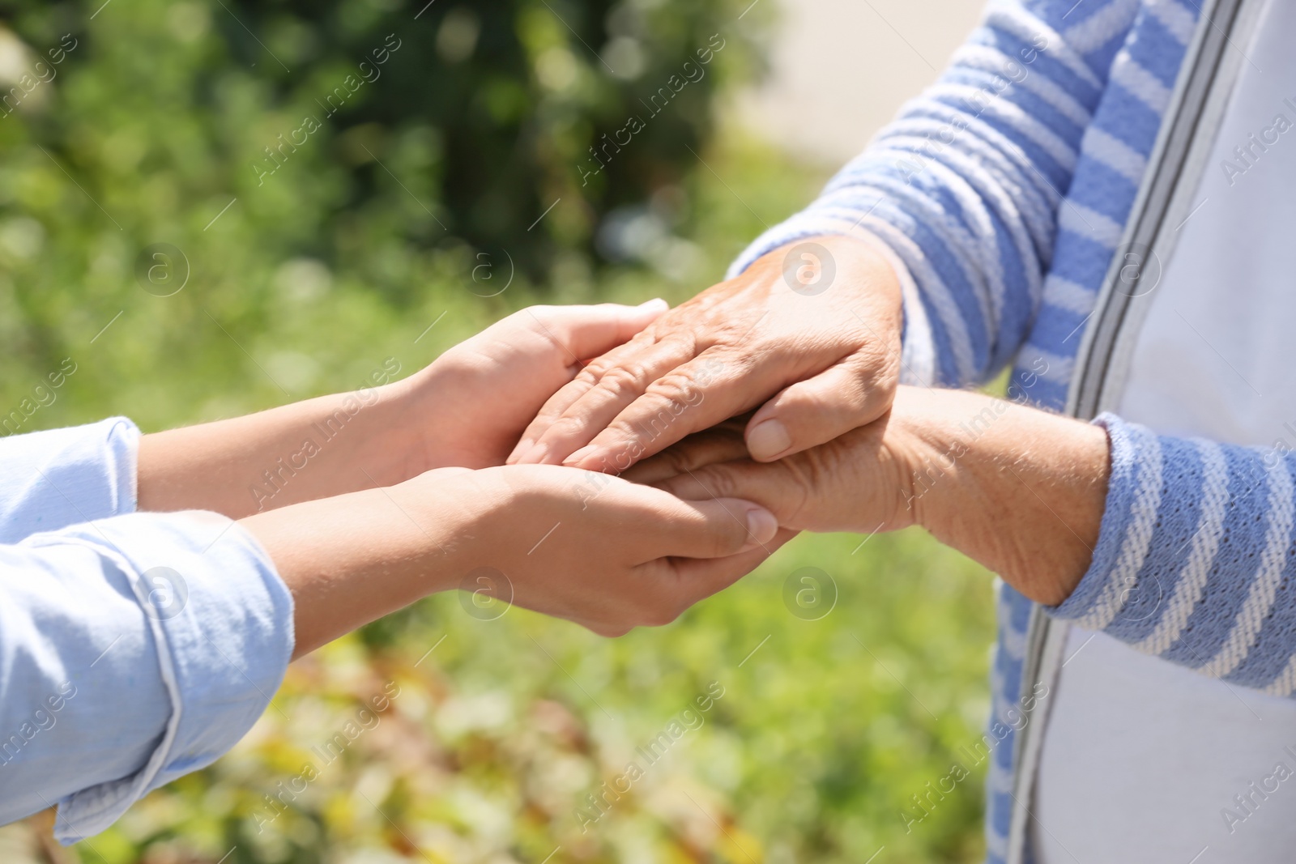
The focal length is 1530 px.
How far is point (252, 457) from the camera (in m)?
0.682
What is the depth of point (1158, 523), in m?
0.606
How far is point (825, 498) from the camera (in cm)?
69.3
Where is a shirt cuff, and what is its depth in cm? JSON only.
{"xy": [191, 644], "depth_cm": 52.3}
